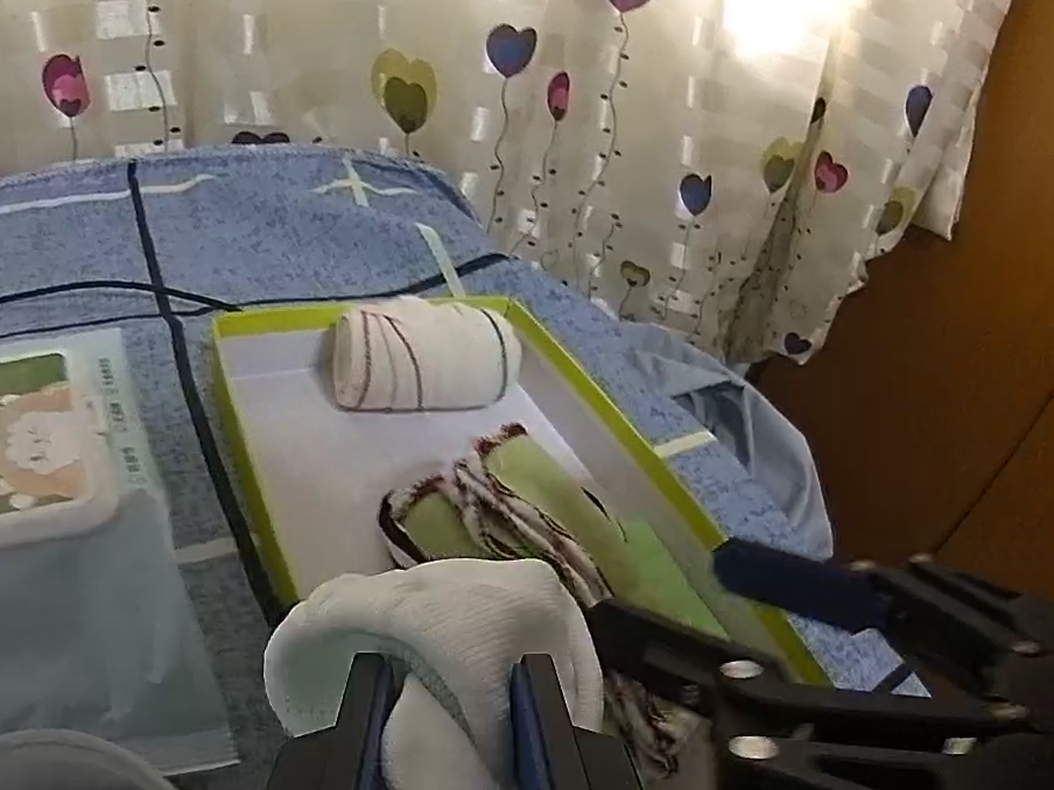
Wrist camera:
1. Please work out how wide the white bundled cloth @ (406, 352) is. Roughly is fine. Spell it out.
forty-seven millimetres
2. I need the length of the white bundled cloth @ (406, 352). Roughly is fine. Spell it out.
eighty millimetres
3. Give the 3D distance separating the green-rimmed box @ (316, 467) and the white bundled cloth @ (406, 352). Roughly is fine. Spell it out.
fifty-nine millimetres
